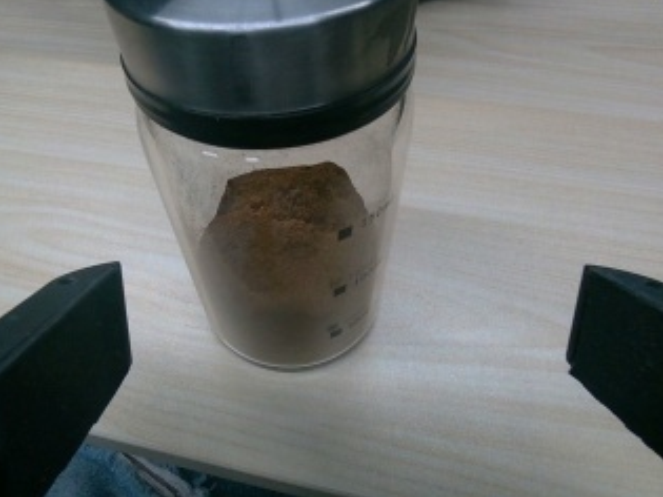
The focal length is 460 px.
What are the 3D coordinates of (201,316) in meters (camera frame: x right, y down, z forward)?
(-0.043, 0.022, 0.148)

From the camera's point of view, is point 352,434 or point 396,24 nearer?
point 396,24

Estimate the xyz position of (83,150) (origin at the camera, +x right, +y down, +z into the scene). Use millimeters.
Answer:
(-112, -44, 199)

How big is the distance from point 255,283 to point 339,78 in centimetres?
5.1

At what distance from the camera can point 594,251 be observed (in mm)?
173

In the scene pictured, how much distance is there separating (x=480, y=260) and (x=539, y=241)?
2.5cm

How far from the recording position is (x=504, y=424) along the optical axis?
0.431ft

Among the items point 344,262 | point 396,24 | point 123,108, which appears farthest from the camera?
point 123,108

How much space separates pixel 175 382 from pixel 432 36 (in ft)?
0.785

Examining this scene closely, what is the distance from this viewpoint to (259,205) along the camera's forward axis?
0.267ft

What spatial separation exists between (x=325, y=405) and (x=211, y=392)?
0.034 m

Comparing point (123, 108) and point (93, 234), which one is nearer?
point (93, 234)

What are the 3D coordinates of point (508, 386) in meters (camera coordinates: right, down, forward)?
(0.052, 0.041, 0.138)

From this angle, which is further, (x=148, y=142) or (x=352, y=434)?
(x=352, y=434)

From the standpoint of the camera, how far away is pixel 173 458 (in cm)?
12.2

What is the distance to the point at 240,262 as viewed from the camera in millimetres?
96

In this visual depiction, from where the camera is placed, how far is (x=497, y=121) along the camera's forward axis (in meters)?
0.221

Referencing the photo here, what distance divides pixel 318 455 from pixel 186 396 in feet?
0.137

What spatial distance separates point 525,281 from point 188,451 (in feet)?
0.399

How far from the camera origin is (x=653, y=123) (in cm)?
22.4

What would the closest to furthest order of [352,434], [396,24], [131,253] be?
[396,24] < [352,434] < [131,253]

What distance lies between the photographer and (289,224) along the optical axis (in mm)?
86

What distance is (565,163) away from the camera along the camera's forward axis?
7.99 inches
